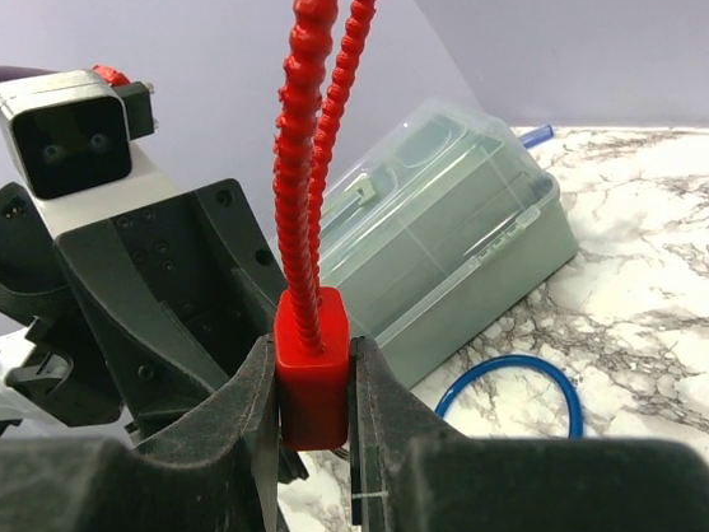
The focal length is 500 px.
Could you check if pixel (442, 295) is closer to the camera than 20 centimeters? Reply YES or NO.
NO.
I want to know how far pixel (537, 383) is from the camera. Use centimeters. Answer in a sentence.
Along the camera's viewing axis, pixel (537, 383) is 53.1 centimeters out.
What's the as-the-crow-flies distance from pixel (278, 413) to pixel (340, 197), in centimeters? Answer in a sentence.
The 3D distance between pixel (278, 413) and pixel (340, 197) comes to 51.7 centimeters.
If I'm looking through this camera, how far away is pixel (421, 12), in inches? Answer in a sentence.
Pixel (421, 12) has a depth from the camera of 33.5 inches.
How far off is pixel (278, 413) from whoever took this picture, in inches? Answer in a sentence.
The depth of pixel (278, 413) is 4.9 inches.
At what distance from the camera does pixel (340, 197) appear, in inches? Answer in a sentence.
Along the camera's viewing axis, pixel (340, 197) is 24.6 inches out.
